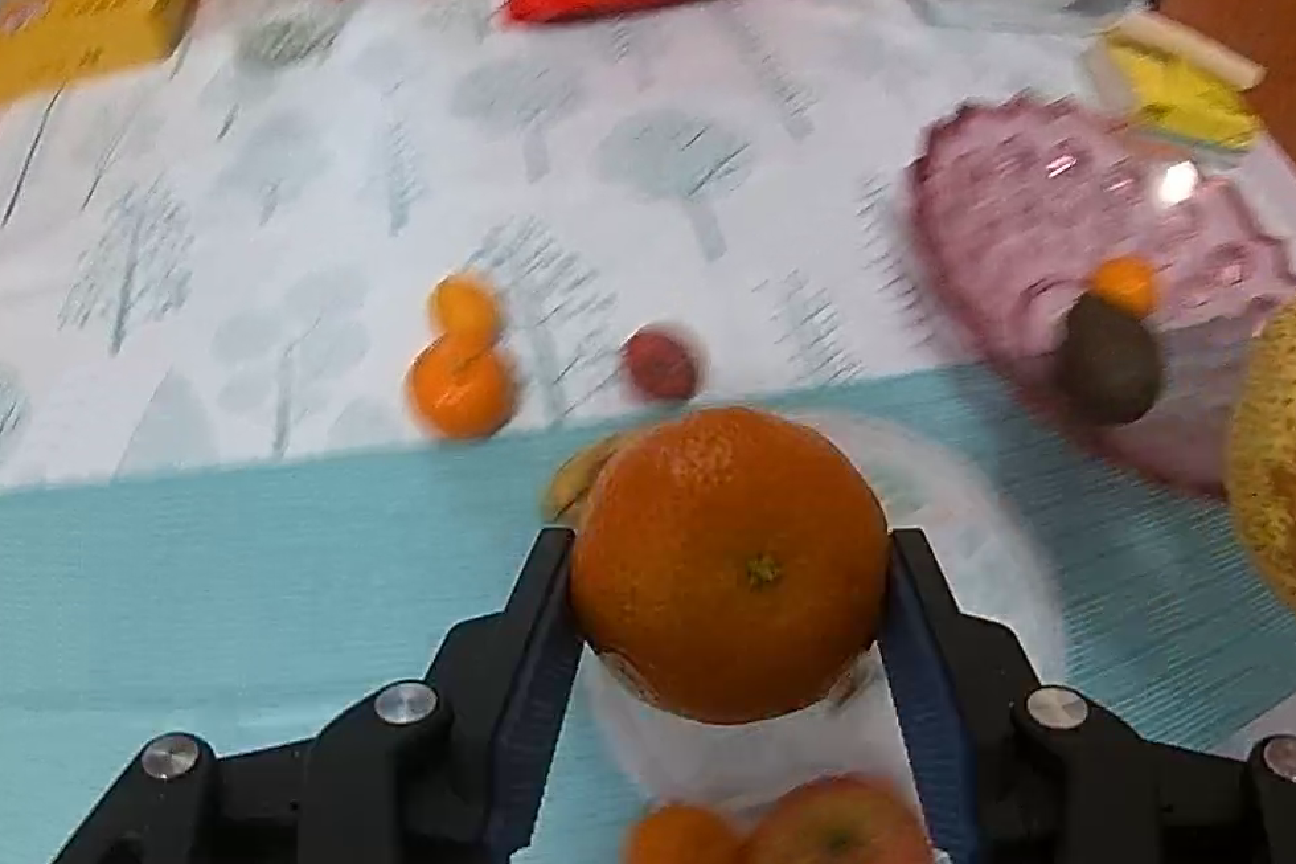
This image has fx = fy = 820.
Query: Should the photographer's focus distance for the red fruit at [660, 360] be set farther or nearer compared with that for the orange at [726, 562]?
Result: farther
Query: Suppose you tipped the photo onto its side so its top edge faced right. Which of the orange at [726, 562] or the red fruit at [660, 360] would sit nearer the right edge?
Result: the red fruit
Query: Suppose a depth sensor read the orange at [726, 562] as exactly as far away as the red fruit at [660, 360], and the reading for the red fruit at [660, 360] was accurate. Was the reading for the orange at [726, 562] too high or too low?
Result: too high
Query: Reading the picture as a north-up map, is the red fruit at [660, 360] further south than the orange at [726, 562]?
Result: no
